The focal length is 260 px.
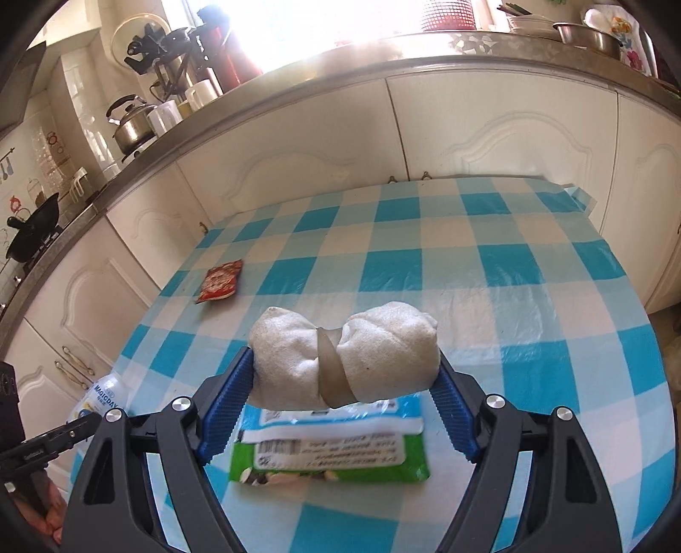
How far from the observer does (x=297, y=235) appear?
13.15 inches

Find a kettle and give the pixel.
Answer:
(130, 128)

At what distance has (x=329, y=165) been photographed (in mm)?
380

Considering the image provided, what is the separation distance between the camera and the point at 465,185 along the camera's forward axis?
319mm

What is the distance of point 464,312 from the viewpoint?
0.18 m

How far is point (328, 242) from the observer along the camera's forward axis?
301 mm

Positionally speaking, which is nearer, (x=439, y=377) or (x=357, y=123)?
(x=439, y=377)

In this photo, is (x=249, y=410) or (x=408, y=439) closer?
(x=408, y=439)

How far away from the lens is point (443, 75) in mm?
246

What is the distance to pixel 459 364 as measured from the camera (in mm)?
154

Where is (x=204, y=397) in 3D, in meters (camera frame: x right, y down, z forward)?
(-0.047, 0.039, 0.075)

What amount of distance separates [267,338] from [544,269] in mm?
228

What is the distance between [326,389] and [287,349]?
0.075ft

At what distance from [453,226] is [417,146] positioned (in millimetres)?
155

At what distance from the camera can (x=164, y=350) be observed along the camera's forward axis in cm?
24.3

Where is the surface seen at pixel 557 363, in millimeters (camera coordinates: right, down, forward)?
(144, 55, 125)

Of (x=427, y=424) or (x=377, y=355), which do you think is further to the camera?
(x=427, y=424)

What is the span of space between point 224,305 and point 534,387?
0.29m
